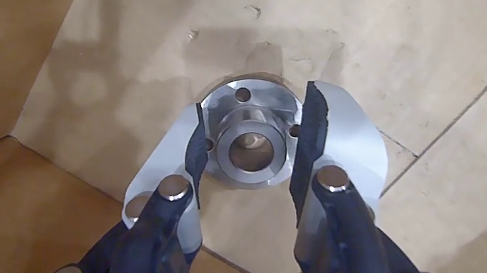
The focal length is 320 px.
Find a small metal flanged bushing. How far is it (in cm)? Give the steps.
Pixel: (252, 119)
Edge pixels: (249, 77), (258, 187)
Apparent size = sqrt((258 - 249)^2 + (187 - 77)^2) = 110 px
True size ≈ 4.7 cm
Distance = focal length * true size / apparent size = 320 * 4.7 / 110 = 13.7 cm
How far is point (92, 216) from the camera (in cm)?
14.9
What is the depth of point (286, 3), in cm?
13.5
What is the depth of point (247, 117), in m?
0.130
